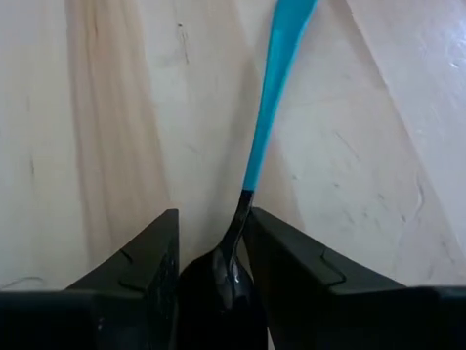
A scanner reads this picture one horizontal line at a time, beginning with the top line. Which of the blue-handled spoon at pixel column 223, row 324 or the teal handle at pixel column 276, row 72 does it reach first? The teal handle.
If fog creeps into the image from the top edge, which of the blue-handled spoon at pixel column 223, row 324 or the teal handle at pixel column 276, row 72 is swallowed first? The teal handle.
